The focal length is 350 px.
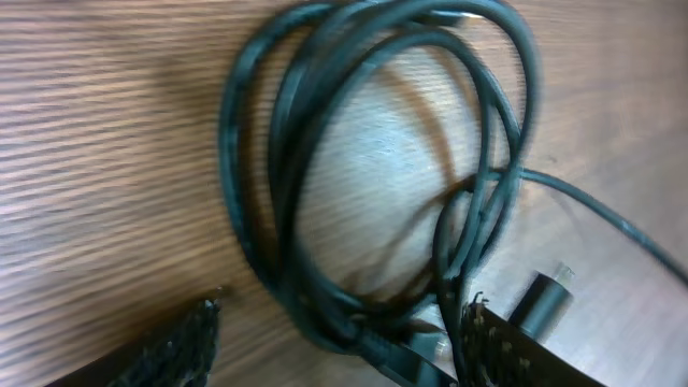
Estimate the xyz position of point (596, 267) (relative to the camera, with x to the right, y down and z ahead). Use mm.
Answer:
(184, 53, 253)

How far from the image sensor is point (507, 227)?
183 mm

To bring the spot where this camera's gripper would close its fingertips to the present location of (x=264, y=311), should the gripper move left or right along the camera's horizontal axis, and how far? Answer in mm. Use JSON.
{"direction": "left", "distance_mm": 24}

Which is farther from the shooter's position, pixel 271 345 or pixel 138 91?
pixel 271 345

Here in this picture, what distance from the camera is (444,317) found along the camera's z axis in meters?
0.152

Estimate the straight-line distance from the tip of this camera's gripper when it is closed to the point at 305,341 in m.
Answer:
0.031

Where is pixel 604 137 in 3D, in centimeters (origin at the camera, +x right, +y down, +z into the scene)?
(18.3, -4.1, 24.4)

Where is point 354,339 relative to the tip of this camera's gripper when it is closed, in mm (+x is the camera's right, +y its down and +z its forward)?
(4, 19, 31)

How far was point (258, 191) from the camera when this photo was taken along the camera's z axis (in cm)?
10.5

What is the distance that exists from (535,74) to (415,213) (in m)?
0.113

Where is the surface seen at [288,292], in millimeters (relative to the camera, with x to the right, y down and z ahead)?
(-18, 32, 112)

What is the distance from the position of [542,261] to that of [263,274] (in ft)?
0.573

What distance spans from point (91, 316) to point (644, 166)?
38.3 centimetres

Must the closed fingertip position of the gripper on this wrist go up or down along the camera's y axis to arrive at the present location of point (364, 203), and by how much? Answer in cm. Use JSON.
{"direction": "up", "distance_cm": 3.0}

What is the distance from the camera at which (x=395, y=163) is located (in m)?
0.135

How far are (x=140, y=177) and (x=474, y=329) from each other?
0.096m

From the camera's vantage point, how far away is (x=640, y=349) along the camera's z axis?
32.7 cm

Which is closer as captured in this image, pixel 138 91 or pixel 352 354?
pixel 138 91

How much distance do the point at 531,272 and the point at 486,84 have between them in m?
0.113

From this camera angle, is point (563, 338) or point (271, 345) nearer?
point (271, 345)

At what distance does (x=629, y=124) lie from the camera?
26.8cm

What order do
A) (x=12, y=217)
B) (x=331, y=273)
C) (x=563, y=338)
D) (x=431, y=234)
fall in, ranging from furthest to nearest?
(x=563, y=338)
(x=431, y=234)
(x=331, y=273)
(x=12, y=217)

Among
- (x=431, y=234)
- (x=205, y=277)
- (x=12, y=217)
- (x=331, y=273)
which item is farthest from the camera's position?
(x=431, y=234)

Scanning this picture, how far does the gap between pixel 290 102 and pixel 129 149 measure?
0.150 feet

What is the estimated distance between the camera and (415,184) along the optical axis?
14.2cm

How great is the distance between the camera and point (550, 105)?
0.199m

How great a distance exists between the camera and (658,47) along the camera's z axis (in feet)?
0.951
